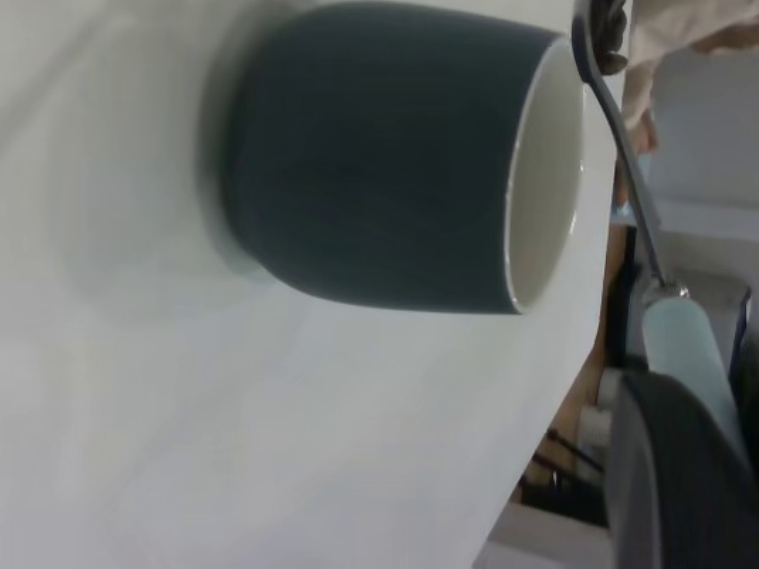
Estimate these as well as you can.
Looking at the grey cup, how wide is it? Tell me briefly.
The grey cup measures 11.7 cm across.
